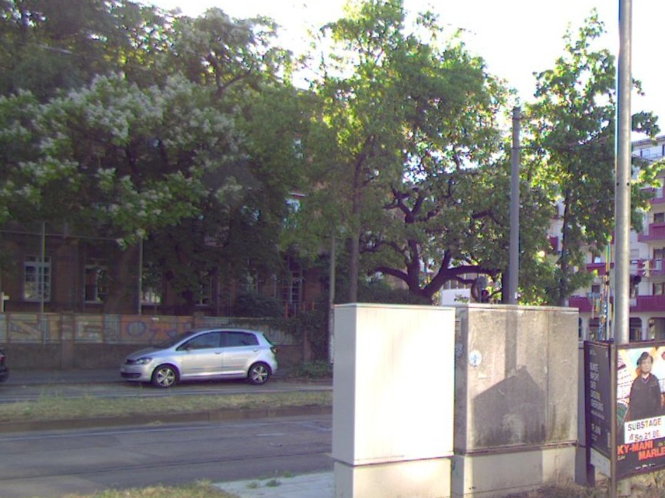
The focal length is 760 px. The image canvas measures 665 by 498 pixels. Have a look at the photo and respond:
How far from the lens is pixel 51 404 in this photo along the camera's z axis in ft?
42.6

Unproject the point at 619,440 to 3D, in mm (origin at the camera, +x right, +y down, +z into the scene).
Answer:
(1914, 1231, 4825)

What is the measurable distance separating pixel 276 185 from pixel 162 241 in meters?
6.13

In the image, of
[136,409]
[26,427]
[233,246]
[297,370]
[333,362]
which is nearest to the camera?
[333,362]

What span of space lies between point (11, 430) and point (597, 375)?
8.99m

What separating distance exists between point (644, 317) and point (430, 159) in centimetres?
4131

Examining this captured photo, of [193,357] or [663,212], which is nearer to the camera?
[193,357]

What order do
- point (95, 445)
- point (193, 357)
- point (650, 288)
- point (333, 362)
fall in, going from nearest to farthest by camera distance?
1. point (333, 362)
2. point (95, 445)
3. point (193, 357)
4. point (650, 288)

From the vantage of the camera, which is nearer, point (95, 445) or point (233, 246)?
point (95, 445)

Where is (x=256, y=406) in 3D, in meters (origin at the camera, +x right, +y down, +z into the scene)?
(-1.27, 2.65, 13.69)

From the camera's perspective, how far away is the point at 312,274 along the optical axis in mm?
49915

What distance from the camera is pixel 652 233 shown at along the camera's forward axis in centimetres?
5865

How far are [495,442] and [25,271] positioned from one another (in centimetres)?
4797

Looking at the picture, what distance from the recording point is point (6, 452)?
9.85m

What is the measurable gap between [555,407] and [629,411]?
118 centimetres

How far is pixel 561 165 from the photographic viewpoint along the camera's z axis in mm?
30131

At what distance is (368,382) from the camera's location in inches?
210

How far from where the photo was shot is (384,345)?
5405mm

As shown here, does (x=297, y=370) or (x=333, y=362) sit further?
(x=297, y=370)

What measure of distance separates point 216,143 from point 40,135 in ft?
15.9

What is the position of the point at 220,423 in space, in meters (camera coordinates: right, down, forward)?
(-1.66, 2.58, 12.12)

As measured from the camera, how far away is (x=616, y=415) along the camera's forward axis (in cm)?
482

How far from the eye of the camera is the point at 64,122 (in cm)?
2423
